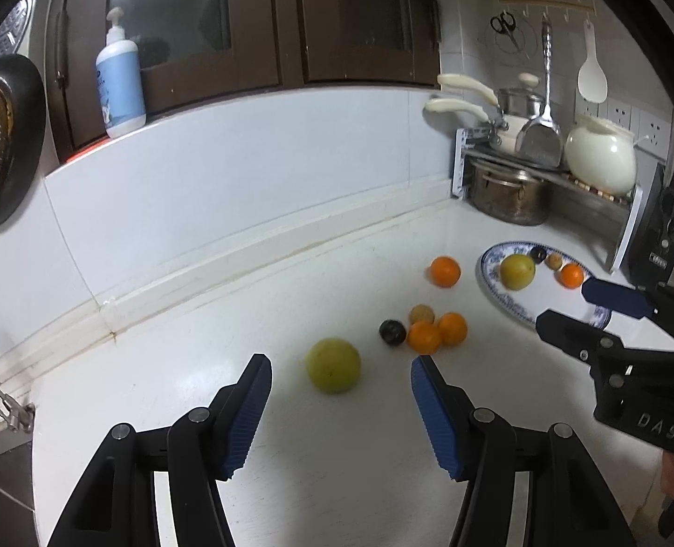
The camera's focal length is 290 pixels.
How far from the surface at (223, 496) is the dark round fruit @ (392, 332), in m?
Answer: 0.216 m
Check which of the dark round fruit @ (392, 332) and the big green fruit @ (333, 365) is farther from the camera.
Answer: The dark round fruit
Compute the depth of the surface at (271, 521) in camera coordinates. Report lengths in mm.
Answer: 145 mm
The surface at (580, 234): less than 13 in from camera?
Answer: No
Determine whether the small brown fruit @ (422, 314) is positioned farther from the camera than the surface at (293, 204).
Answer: No
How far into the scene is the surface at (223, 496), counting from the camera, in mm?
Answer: 159 mm
